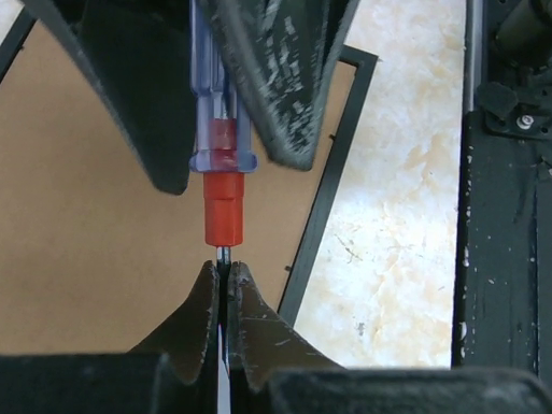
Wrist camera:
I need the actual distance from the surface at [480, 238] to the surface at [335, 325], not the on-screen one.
approx 155 mm
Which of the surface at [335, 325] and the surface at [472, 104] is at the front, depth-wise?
The surface at [335, 325] is closest.
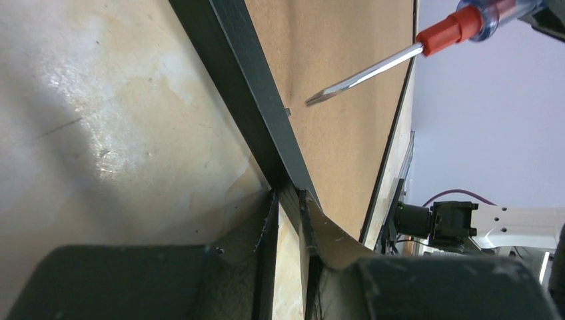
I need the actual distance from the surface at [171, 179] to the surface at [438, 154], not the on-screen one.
approx 847 mm
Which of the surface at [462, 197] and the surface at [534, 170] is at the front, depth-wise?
The surface at [534, 170] is closest.
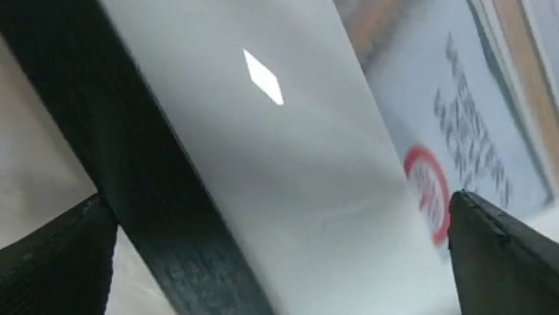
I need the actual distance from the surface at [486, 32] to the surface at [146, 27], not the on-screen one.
approx 86 mm
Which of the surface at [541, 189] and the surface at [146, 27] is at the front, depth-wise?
The surface at [146, 27] is closest.
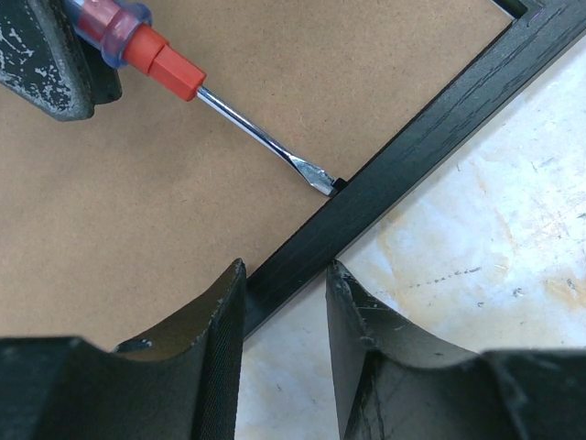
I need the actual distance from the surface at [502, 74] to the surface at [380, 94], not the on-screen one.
approx 37 mm
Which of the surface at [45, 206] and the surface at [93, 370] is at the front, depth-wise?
The surface at [93, 370] is closest.
